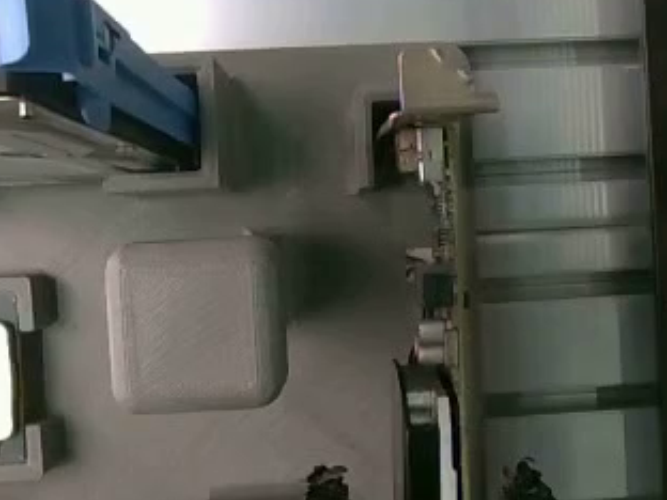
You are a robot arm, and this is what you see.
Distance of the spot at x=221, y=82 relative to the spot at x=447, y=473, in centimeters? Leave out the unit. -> 12.9
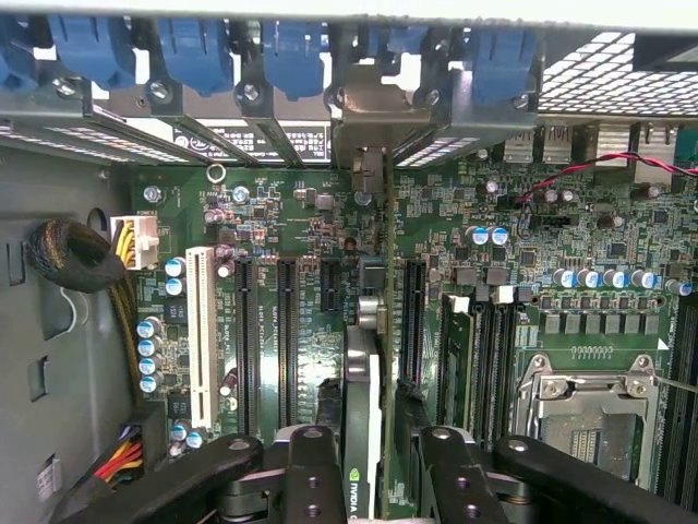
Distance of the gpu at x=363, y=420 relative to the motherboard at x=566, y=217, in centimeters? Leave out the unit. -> 13.9
